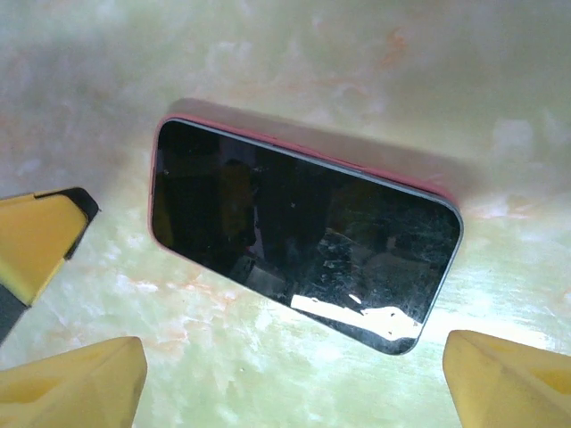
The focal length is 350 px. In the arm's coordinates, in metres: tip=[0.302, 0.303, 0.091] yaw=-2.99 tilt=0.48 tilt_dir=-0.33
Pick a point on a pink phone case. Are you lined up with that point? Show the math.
Pink phone case: at (357, 165)
Where the gripper would land: (355, 267)
Gap right in the image ≈ -0.004 m
Gap up in the image ≈ 0.043 m
Image right, in the arm's axes = (cos(yaw), sin(yaw)) = (cos(-2.99), sin(-2.99)) = (-0.989, -0.151)
Image up, in the arm's axes = (-sin(yaw), cos(yaw)) = (0.151, -0.989)
Move = gap right * image right + gap up * image up = -0.004 * (-0.989, -0.151) + 0.043 * (0.151, -0.989) = (0.010, -0.042) m
Target = tip + move = (0.302, 0.303) + (0.010, -0.042) = (0.312, 0.261) m
Length of the move = sqrt(0.010^2 + (-0.042)^2) = 0.043 m
Lined up (within 0.02 m)? 0.043 >= 0.02, so no
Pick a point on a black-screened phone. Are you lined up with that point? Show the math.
Black-screened phone: at (303, 259)
Where the gripper would land: (355, 267)
Gap right in the image ≈ -0.024 m
Gap up in the image ≈ 0.001 m
Image right, in the arm's axes = (cos(yaw), sin(yaw)) = (cos(-2.99), sin(-2.99)) = (-0.989, -0.151)
Image up, in the arm's axes = (-sin(yaw), cos(yaw)) = (0.151, -0.989)
Move = gap right * image right + gap up * image up = -0.024 * (-0.989, -0.151) + 0.001 * (0.151, -0.989) = (0.024, 0.003) m
Target = tip + move = (0.302, 0.303) + (0.024, 0.003) = (0.326, 0.306) m
Length of the move = sqrt(0.024^2 + 0.003^2) = 0.024 m
Lined up (within 0.02 m)? 0.024 >= 0.02, so no
